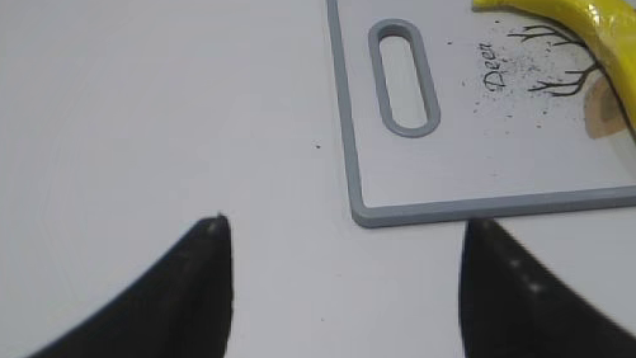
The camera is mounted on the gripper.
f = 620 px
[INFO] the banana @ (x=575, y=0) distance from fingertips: 381 millimetres
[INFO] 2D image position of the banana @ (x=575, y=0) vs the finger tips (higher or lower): higher
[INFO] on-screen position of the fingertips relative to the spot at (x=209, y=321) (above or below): above
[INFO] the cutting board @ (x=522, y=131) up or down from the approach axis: down
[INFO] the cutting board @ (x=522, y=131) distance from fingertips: 313 millimetres
